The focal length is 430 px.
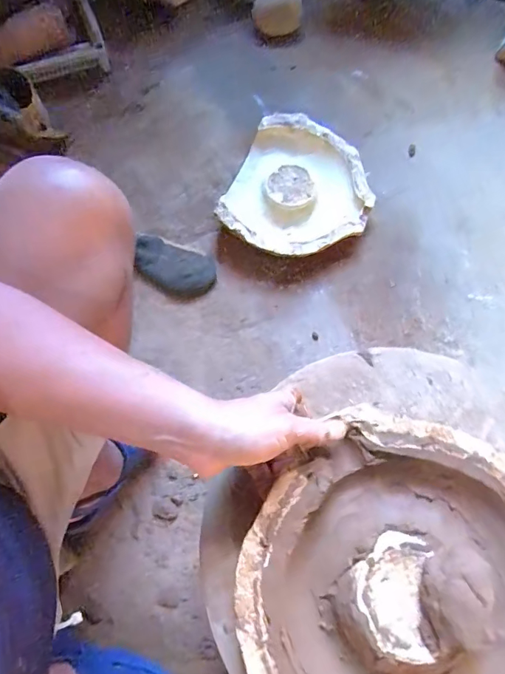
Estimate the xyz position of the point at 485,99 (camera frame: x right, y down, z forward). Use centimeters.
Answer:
(49.4, -50.4, 93.6)

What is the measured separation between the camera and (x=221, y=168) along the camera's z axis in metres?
0.89

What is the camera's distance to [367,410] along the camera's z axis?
1.336 feet

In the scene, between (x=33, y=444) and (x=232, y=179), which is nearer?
(x=33, y=444)

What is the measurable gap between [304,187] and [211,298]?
0.893ft

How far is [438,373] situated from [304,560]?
0.25 meters

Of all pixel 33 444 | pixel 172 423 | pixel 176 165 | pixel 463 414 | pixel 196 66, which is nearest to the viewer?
pixel 172 423

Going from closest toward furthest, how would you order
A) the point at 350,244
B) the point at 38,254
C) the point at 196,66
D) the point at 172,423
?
the point at 172,423
the point at 38,254
the point at 350,244
the point at 196,66

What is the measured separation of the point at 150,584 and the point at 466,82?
114.4 centimetres

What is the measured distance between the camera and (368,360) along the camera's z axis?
488 mm

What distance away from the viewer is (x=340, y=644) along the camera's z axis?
385mm

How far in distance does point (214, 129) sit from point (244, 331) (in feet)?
1.51

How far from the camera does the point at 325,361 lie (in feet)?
1.60

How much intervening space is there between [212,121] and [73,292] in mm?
704

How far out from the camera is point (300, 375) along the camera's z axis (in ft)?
1.58

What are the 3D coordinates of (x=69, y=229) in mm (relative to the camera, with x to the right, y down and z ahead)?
(-156, -92, 365)

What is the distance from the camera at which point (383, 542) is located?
1.238ft

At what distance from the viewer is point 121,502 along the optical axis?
70.2cm

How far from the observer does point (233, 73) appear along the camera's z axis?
0.97 metres

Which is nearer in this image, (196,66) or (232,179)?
(232,179)

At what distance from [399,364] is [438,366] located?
44 mm

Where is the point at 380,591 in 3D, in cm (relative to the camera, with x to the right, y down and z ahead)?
(10.6, 21.1, 36.4)

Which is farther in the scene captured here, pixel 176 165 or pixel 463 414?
pixel 176 165
